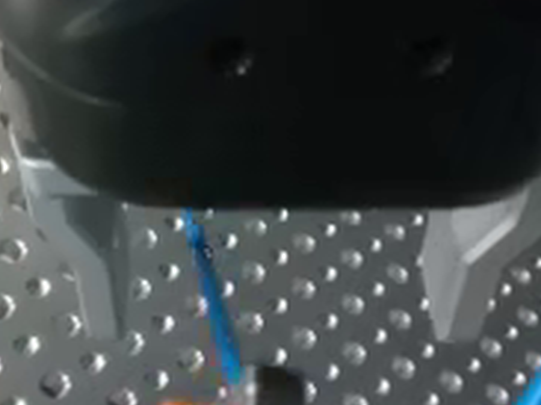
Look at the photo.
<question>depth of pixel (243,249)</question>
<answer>12.2 in or so.</answer>
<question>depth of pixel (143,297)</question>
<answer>11.1 in or so.</answer>
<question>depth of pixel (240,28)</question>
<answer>3.1 in or so.</answer>
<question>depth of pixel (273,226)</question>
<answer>12.7 in or so.</answer>
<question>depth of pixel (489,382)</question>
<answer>12.9 in or so.</answer>
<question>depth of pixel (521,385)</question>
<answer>13.2 in or so.</answer>
